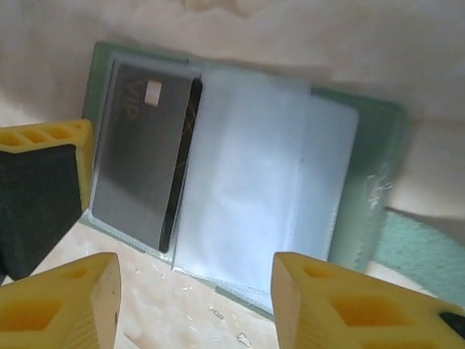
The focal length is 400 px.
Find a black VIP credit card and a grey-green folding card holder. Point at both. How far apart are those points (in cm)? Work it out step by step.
Black VIP credit card: at (151, 103), depth ≈ 19.7 cm
Grey-green folding card holder: at (370, 233), depth ≈ 15.6 cm
Difference across the image ≈ 10.5 cm
Depth difference = 19.7 − 15.6 = 4.1 cm
Distance = √(difference across the image² + depth difference²) = √(10.5² + 4.1²) = 11.3 cm
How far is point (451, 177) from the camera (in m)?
0.143
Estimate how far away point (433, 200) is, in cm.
14.5
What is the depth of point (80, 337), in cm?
6.6
